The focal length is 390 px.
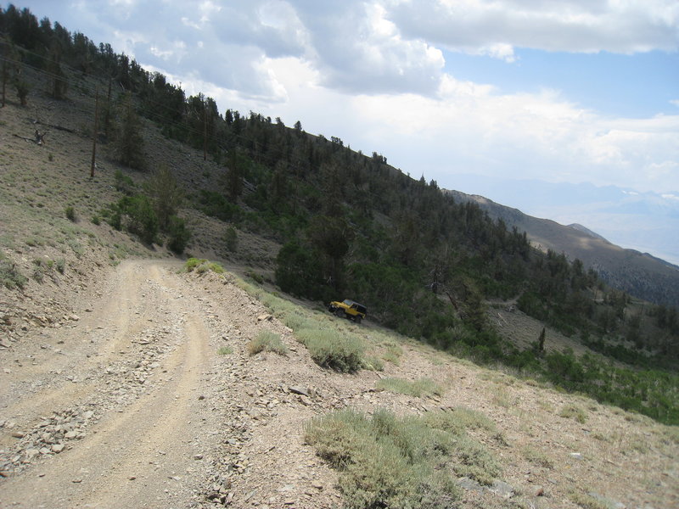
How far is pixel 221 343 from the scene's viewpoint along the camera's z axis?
1348 cm

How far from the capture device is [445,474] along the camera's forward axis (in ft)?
22.1

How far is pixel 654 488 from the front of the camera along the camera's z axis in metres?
6.17

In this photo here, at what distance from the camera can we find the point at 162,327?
1491 cm

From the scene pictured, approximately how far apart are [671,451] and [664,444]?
1.10 meters

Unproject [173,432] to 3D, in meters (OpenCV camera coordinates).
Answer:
(-3.20, 3.42, 7.46)

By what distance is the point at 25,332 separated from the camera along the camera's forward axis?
1125cm

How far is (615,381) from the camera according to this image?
2723 centimetres

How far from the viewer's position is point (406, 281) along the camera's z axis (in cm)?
5306

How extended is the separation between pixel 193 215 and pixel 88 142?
2054cm

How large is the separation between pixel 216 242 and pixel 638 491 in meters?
44.2

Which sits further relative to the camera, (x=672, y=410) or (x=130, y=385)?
(x=672, y=410)

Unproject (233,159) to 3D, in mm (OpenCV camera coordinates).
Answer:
(-17198, -15402, 63094)

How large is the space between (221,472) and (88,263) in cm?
1936

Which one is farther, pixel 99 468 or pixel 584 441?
pixel 584 441

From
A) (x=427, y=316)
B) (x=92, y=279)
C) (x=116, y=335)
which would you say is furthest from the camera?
(x=427, y=316)

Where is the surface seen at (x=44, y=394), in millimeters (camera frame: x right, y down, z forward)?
(-6277, 2971, 8250)

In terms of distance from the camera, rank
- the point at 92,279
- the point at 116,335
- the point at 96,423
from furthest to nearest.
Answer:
the point at 92,279, the point at 116,335, the point at 96,423

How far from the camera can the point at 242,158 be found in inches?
3105

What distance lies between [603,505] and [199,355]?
10524 mm

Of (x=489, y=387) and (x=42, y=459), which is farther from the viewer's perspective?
(x=489, y=387)

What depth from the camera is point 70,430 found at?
7.05 meters

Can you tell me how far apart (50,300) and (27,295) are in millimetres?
981
